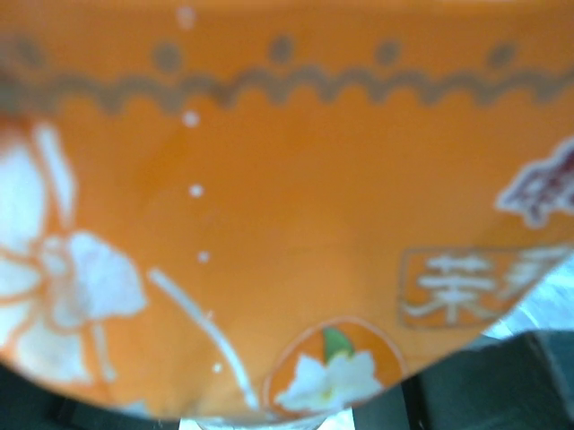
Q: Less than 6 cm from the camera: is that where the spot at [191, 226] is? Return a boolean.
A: True
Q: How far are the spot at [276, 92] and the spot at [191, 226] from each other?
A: It comes to 2.0 cm.
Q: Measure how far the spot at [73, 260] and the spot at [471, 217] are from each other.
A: Best guess: 5.4 cm.
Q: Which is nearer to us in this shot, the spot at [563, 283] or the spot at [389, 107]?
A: That's the spot at [389, 107].
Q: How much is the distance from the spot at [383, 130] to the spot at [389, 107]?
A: 0.3 cm or so.
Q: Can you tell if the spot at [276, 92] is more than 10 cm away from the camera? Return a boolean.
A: False
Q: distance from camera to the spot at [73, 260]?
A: Somewhere near 4.7 cm.
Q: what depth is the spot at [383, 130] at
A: It's about 4.3 cm away.
